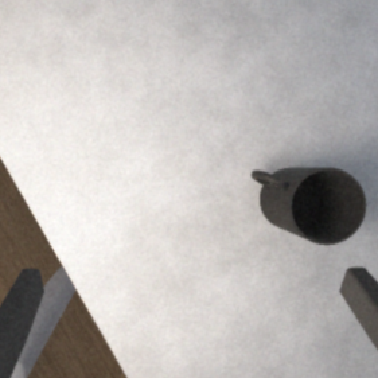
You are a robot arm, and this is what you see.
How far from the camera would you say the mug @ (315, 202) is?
51.9 cm.
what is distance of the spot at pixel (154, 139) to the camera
The depth is 48.6 cm.
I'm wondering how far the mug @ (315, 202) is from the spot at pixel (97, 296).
Just about 33.9 cm.
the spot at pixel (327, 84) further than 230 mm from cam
Yes
